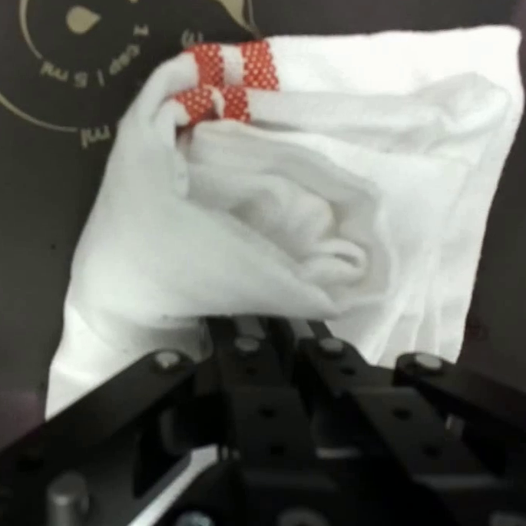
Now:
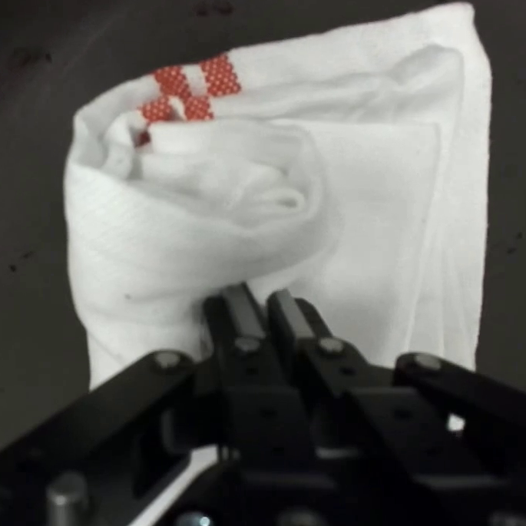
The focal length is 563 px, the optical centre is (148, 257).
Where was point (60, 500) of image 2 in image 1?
on the gripper
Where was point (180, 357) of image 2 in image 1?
on the gripper
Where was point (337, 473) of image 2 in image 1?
on the gripper
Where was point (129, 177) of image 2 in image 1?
moved
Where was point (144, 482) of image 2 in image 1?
on the gripper
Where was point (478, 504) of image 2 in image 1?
on the gripper
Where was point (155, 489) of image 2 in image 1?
on the gripper
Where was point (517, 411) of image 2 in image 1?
on the gripper
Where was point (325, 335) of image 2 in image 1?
on the gripper
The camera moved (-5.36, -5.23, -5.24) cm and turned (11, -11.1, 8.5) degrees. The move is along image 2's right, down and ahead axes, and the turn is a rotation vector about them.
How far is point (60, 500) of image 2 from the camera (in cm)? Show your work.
In image 1: it moves with the camera, so can't triangulate
Estimated depth: about 8.4 cm
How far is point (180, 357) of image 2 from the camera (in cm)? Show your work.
In image 1: it moves with the camera, so can't triangulate
Estimated depth: about 12.0 cm
